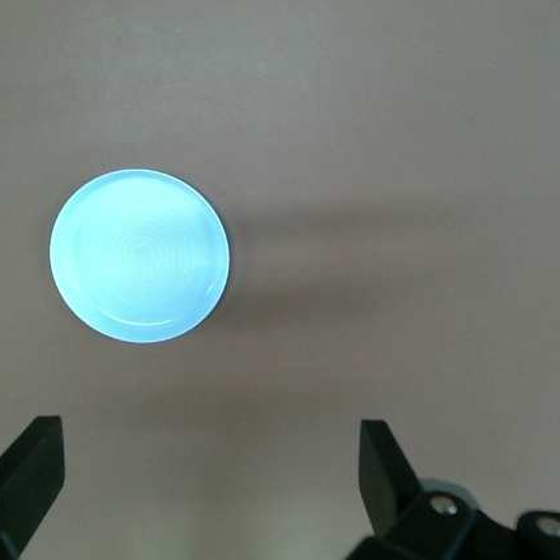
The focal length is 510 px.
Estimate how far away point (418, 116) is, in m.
0.511
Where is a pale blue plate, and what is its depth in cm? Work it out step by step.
Location: (137, 243)
Opposite edges: (50, 256), (229, 256)
Size in the image = 229 - 50 = 179 px
Actual size ~ 18.9 cm
Distance = focal length * actual size / size in the image = 510 * 18.9 / 179 = 53.8 cm
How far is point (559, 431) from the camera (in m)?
0.590
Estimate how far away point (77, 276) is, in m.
0.541
